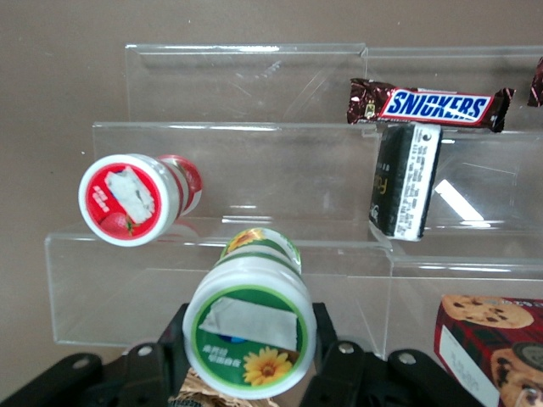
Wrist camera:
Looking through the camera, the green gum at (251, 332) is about 12.5 cm away.
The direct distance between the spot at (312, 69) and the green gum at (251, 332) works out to 28.5 cm.
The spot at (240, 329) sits 12.5 cm from the camera.
